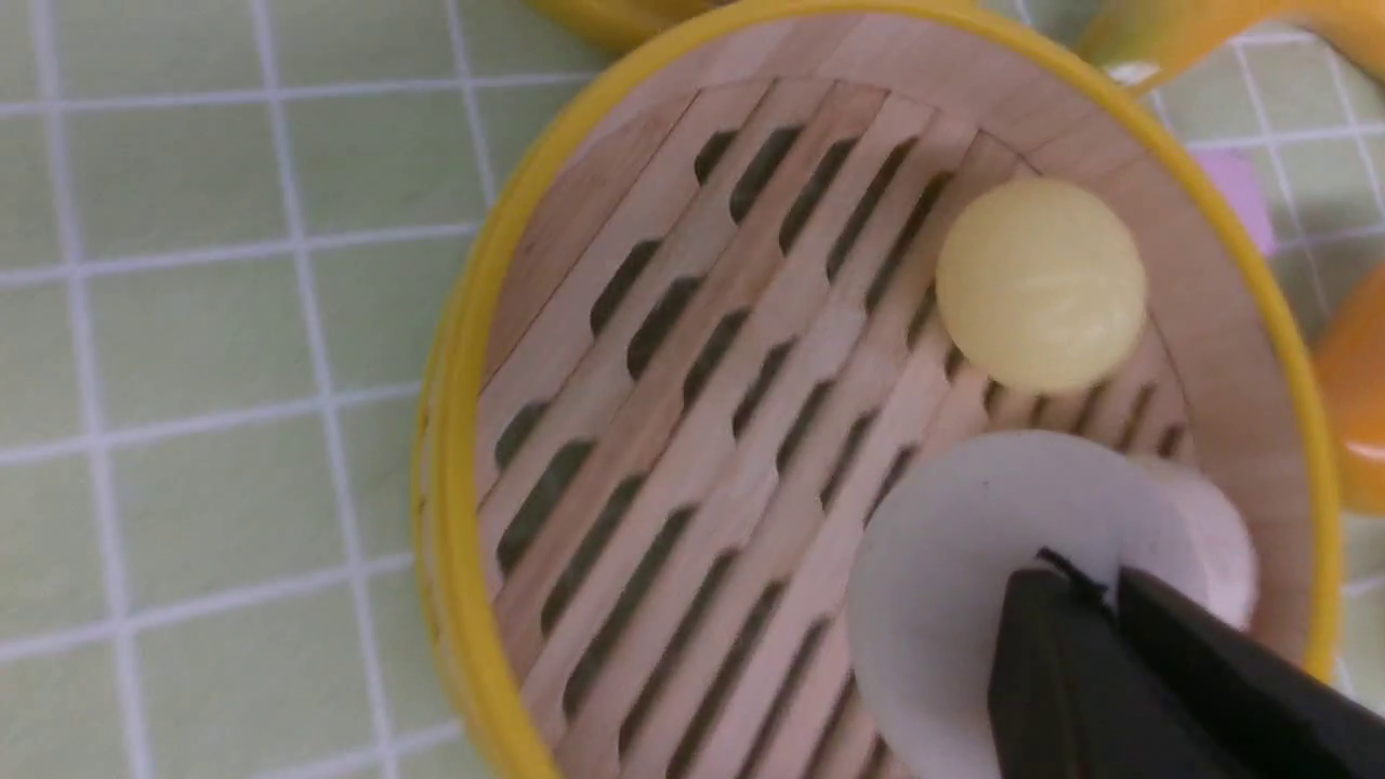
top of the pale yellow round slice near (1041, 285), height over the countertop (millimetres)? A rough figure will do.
65 millimetres
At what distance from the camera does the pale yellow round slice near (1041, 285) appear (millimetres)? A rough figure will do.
234 millimetres
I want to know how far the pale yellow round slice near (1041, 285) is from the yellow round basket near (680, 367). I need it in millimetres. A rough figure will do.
89 millimetres
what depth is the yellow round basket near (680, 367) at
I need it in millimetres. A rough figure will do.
241 millimetres
